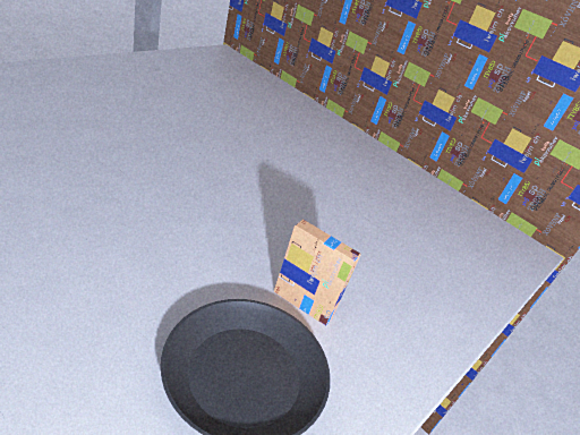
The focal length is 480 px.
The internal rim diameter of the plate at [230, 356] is 18 centimetres.
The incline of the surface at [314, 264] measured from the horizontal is 90 degrees.
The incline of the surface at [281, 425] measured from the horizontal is 32 degrees.
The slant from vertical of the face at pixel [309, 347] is 51 degrees.
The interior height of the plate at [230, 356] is 2 centimetres.
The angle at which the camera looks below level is 36 degrees.
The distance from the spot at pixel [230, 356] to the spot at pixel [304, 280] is 14 centimetres.
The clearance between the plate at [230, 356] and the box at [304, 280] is 4 centimetres.
